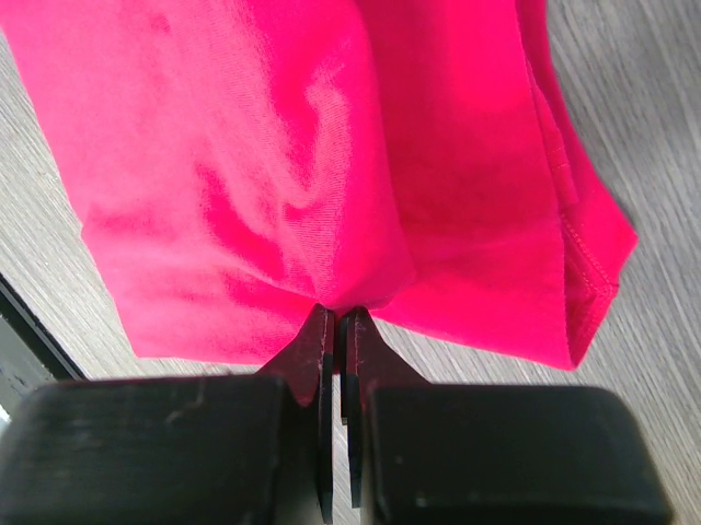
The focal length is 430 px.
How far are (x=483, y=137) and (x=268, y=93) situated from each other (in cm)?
8.5

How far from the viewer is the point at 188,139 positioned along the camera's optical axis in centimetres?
17.8

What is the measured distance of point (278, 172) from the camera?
0.14 meters

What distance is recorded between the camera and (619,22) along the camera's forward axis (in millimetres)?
149

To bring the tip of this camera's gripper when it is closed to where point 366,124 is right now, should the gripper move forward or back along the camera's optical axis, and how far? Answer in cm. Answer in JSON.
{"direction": "back", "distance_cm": 2.5}

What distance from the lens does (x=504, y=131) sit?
16.6 centimetres

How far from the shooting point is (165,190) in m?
0.19

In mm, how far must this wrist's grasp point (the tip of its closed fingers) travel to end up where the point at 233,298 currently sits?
65

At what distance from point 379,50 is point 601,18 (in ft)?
0.26

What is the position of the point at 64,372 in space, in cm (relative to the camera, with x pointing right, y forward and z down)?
(-25.2, 37.1, 9.7)

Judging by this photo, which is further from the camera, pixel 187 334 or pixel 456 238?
pixel 187 334

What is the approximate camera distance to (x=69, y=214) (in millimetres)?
282

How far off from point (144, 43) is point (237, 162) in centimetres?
6.3

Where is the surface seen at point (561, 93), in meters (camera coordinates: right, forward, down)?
(0.081, 0.164, -0.065)

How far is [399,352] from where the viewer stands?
0.790ft

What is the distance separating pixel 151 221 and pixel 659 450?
272 millimetres

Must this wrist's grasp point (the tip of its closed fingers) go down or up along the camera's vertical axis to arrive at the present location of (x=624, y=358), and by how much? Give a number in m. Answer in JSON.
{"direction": "down", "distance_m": 0.027}

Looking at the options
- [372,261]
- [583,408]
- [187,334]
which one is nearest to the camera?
[583,408]

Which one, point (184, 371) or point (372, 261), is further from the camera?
point (184, 371)

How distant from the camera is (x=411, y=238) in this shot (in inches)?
7.04

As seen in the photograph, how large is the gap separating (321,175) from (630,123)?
121mm

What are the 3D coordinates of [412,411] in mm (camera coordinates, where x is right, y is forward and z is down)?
(5, 33, 11)

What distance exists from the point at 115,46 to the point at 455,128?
0.475ft

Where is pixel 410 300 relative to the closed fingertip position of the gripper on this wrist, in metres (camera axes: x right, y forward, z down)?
(0.027, 0.033, -0.002)

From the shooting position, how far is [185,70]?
165mm

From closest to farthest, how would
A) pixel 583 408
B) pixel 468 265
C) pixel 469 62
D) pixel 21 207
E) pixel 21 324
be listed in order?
pixel 583 408 → pixel 469 62 → pixel 468 265 → pixel 21 207 → pixel 21 324

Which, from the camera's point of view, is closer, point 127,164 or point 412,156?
point 412,156
